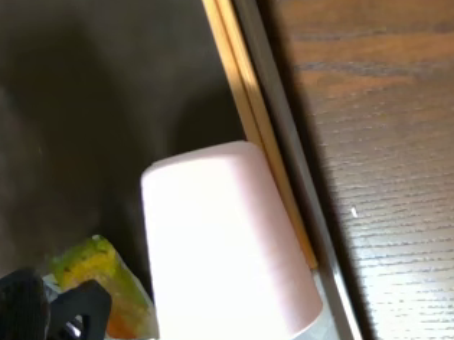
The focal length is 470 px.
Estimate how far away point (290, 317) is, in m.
0.19
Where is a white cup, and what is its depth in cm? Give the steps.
Position in the image: (222, 254)
Endpoints: (151, 274), (294, 234)
Size in pixels = sqrt((294 - 151)^2 + (274 - 234)^2) = 148 px
Actual size: about 6.6 cm
Depth = focal length * actual size / size in pixels = 470 * 6.6 / 148 = 21.0 cm
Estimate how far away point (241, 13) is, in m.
0.24
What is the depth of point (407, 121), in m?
0.23
